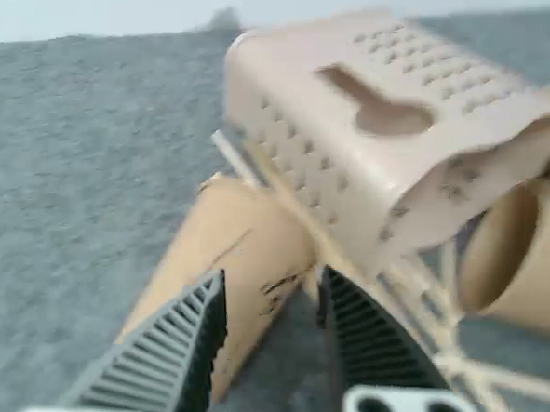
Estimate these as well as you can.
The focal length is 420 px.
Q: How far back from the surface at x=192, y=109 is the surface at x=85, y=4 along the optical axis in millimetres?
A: 73 mm.
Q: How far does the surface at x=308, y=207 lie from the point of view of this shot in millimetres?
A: 242 mm.
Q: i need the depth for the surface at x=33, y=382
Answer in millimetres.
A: 199 mm.
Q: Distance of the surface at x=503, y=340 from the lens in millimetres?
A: 214 mm.
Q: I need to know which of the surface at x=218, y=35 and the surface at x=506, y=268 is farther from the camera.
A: The surface at x=218, y=35.
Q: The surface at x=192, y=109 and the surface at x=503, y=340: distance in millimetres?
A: 248 mm.
